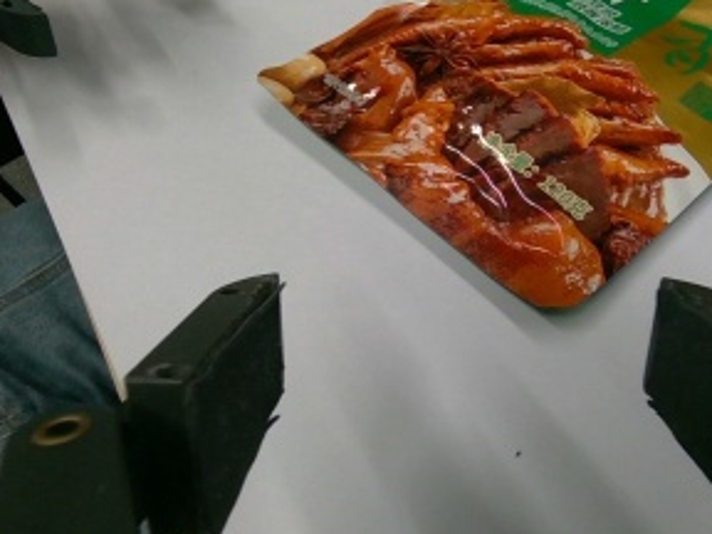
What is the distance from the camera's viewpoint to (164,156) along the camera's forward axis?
231mm

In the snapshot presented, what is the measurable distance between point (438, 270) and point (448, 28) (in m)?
0.110

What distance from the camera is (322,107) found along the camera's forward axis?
0.208 m

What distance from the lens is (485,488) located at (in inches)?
4.89

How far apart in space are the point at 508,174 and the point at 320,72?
0.318 ft

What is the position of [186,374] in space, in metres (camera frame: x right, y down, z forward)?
(-0.020, 0.013, 0.068)

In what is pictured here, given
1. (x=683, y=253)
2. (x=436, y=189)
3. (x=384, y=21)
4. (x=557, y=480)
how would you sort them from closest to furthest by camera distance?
(x=557, y=480)
(x=683, y=253)
(x=436, y=189)
(x=384, y=21)

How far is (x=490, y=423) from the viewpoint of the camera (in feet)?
0.435

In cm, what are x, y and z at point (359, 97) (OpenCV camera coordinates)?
(0.2, -6.4, 20.4)

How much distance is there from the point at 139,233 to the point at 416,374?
12.1 centimetres

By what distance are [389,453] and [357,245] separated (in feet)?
0.225

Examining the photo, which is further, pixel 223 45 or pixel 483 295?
pixel 223 45

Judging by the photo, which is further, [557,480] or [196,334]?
[557,480]

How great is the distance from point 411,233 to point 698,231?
86mm

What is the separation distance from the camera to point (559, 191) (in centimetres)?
15.8

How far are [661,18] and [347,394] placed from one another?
0.183m

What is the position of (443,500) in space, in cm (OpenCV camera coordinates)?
(2.1, 5.5, 12.5)

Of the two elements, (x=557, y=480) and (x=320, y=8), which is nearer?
(x=557, y=480)

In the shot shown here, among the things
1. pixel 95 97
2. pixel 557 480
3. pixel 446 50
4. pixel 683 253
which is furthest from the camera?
pixel 95 97

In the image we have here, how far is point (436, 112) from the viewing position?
187mm

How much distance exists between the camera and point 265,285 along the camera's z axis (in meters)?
0.095

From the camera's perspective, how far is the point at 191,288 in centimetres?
18.5

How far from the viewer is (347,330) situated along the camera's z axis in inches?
6.29
